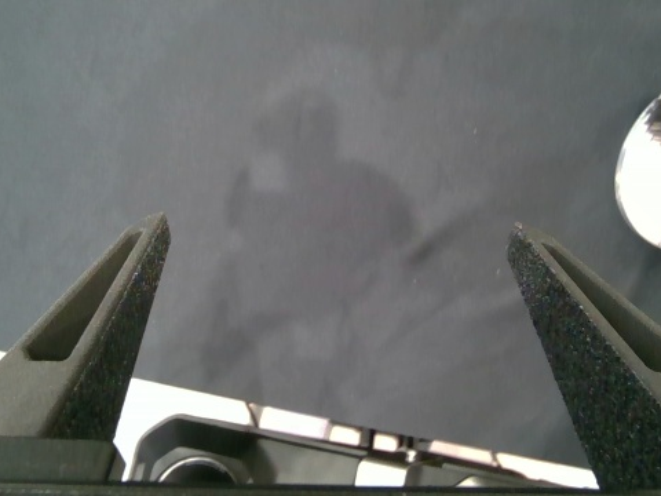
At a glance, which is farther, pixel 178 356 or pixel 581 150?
pixel 178 356

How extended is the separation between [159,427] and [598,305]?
45.0 cm

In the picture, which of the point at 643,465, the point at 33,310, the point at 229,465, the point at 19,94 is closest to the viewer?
the point at 643,465

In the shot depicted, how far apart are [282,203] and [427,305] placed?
0.147m

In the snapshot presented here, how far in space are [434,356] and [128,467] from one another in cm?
32.7

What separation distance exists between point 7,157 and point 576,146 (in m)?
0.437

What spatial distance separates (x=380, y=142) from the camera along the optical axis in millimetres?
340

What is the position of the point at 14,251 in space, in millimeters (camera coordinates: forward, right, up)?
(354, -264, -3)

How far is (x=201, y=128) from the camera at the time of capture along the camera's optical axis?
0.332 meters

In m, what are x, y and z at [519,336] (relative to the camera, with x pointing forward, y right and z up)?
(0.390, 0.160, -0.076)

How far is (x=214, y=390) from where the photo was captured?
40.0 centimetres

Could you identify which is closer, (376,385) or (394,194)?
(394,194)

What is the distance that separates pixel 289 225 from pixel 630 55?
27.3 cm

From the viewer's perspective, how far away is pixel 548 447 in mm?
423

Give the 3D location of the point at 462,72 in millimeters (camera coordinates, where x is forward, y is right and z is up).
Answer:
(327, 94, 127)

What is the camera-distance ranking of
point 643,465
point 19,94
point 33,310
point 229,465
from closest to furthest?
point 643,465, point 19,94, point 33,310, point 229,465

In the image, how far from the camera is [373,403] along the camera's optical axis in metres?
0.406

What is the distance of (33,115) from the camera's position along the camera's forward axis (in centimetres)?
32.3

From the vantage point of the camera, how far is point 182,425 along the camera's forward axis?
0.446 meters

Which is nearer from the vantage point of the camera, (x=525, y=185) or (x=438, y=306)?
(x=525, y=185)

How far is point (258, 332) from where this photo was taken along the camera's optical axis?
38.3 centimetres

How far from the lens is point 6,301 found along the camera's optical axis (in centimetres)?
36.7

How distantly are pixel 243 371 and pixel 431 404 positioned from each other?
0.172 metres
